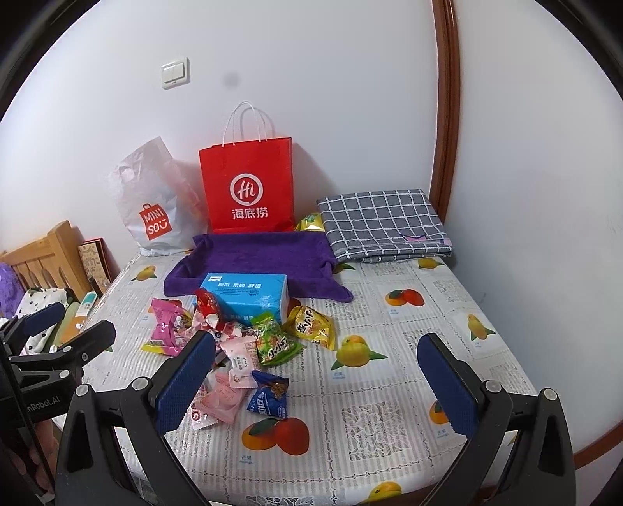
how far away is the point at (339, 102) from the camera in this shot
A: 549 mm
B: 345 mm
A
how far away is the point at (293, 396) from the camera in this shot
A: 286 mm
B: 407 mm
A
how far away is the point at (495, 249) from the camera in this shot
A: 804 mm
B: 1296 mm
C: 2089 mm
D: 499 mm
D
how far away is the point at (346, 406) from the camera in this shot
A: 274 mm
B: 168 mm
A
